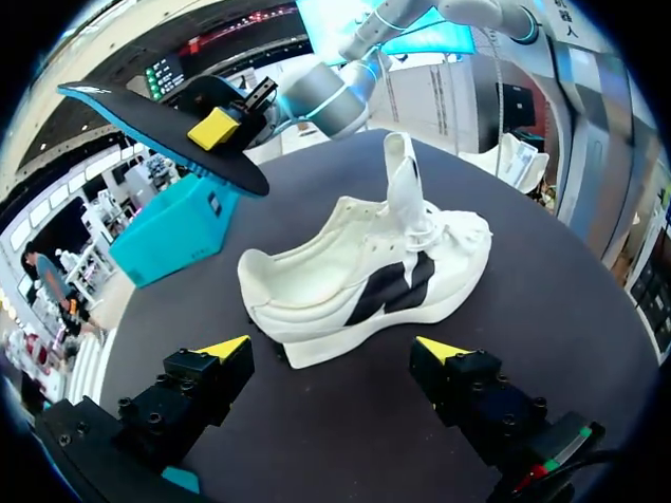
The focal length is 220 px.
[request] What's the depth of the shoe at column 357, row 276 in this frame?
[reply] 167 mm.
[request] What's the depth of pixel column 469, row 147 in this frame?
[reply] 1694 mm.
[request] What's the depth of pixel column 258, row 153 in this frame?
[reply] 4798 mm.
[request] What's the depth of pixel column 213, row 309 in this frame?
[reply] 305 mm.
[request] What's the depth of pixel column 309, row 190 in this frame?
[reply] 538 mm.
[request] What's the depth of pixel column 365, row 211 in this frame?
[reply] 212 mm.
